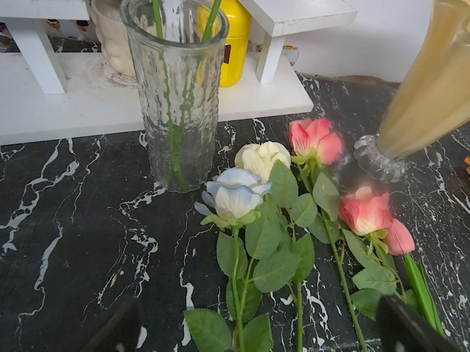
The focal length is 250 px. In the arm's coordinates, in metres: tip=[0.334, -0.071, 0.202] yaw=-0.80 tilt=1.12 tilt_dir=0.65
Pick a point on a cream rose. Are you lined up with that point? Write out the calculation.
Cream rose: at (257, 156)
Spot straight below the gripper: (215, 342)
Offset right in the image ~ 0.031 m
Offset up in the image ~ 0.186 m
Image right, in the arm's axes = (cos(yaw), sin(yaw)) = (cos(-0.80), sin(-0.80)) = (0.697, -0.717)
Image up, in the arm's axes = (-sin(yaw), cos(yaw)) = (0.717, 0.697)
Move = offset right * image right + offset up * image up = 0.031 * (0.697, -0.717) + 0.186 * (0.717, 0.697) = (0.155, 0.107) m
Goal = tip + move = (0.334, -0.071) + (0.155, 0.107) = (0.489, 0.036) m
Distance to move = sqrt(0.155**2 + 0.107**2) = 0.188 m
Lined up (within 0.02 m)? 0.188 >= 0.02, so no
